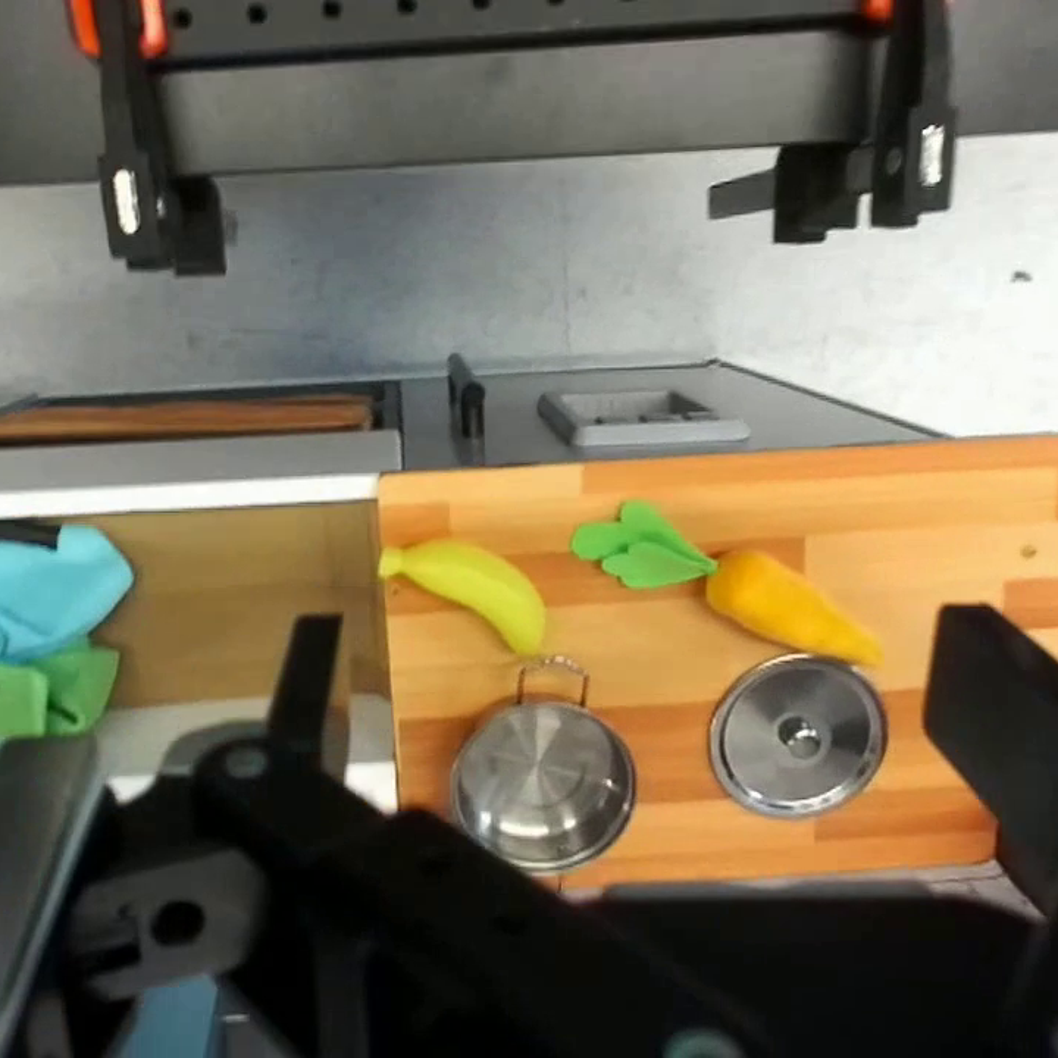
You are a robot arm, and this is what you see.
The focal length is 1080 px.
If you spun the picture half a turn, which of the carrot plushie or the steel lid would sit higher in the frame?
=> The steel lid
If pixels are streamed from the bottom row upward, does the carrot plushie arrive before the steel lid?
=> No
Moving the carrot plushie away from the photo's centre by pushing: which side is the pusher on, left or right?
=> Left
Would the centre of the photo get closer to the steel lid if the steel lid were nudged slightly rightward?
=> No
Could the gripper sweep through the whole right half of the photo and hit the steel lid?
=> Yes
